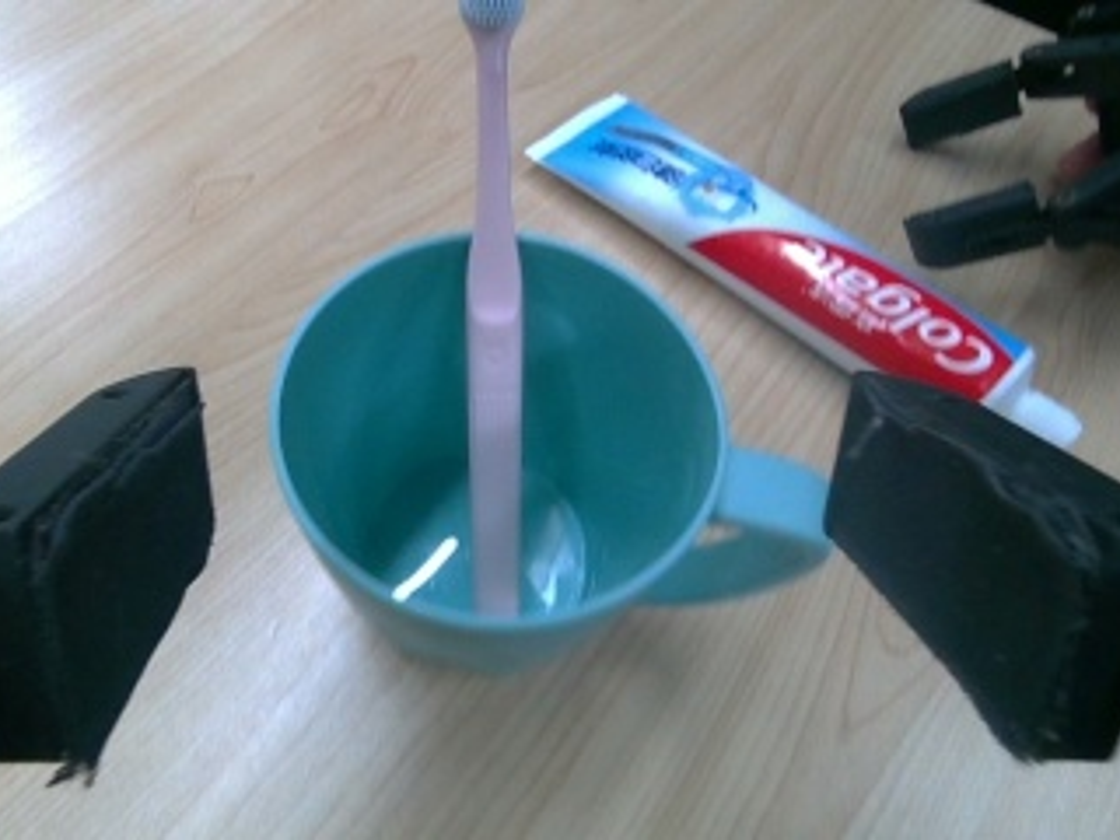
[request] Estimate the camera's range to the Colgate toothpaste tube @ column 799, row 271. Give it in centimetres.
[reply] 26.0 cm
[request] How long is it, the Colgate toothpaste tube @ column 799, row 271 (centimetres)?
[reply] 21.3 cm
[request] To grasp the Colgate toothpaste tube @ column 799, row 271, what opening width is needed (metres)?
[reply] 0.037 m
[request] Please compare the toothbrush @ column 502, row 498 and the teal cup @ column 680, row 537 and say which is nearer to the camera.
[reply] The teal cup
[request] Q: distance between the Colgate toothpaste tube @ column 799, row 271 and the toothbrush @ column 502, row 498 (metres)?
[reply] 0.148 m
